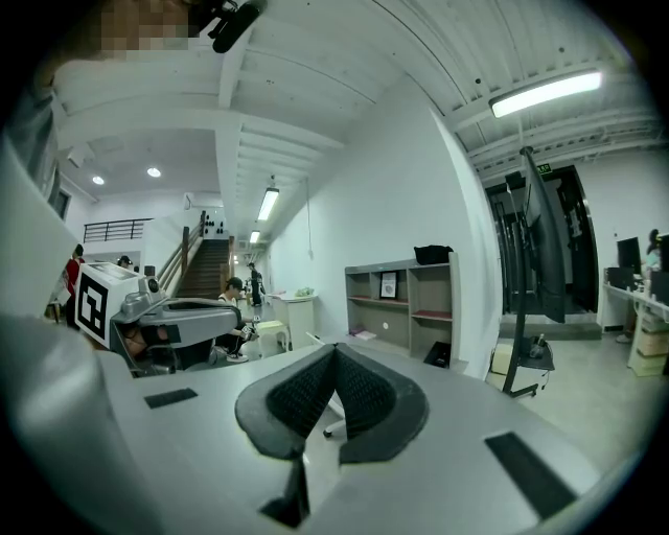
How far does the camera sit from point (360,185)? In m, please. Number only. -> 1.39
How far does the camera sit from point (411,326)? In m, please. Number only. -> 0.86
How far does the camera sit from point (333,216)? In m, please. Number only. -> 1.76
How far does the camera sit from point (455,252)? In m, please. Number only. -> 0.75
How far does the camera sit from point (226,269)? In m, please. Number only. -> 2.40
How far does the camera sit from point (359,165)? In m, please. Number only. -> 1.38
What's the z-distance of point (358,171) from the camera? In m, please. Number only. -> 1.40
